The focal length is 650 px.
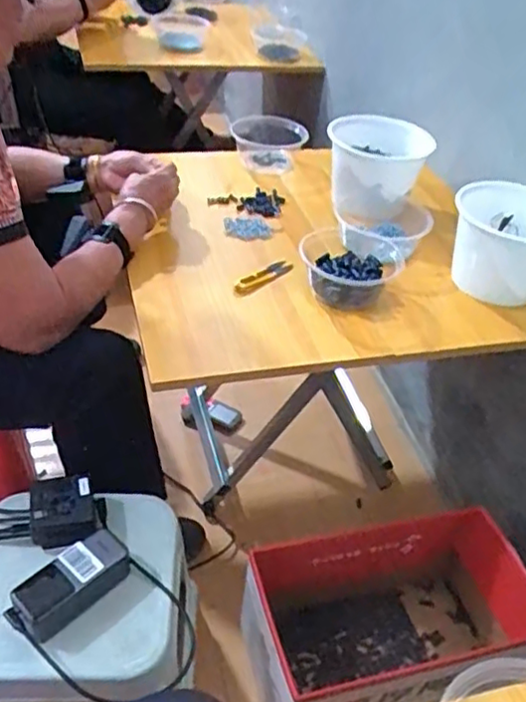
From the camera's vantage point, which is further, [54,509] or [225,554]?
[225,554]

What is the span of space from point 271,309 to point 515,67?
0.564 metres

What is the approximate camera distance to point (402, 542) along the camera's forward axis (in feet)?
3.245

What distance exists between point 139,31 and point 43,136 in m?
0.419

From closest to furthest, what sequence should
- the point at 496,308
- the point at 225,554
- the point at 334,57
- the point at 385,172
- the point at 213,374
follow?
the point at 213,374
the point at 496,308
the point at 385,172
the point at 225,554
the point at 334,57

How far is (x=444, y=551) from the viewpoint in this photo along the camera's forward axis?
3.601 ft

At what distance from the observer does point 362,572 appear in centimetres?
100.7

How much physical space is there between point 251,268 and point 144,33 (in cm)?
133.8

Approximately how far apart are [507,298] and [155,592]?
2.056 feet

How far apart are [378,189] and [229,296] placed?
31.1 centimetres

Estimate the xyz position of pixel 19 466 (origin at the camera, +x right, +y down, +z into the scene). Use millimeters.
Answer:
(-406, 192, 1089)

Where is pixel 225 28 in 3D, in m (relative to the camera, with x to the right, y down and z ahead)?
(-0.106, -0.902, 1.847)

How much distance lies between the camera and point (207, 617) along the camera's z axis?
1073 millimetres

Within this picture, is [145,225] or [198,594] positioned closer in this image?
[145,225]

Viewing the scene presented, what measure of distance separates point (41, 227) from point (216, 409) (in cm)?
51.9

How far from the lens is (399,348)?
2.678 feet

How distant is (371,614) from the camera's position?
41.76 inches

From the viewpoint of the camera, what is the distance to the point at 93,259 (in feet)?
2.874

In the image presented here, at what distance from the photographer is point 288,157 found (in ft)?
4.022

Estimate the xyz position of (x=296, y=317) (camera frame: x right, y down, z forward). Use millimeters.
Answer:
(47, -47, 904)

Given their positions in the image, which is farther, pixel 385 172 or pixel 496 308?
pixel 385 172

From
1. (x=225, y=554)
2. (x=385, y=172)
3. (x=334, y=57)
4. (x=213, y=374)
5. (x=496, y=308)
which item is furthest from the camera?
(x=334, y=57)

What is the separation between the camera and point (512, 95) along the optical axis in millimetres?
1039
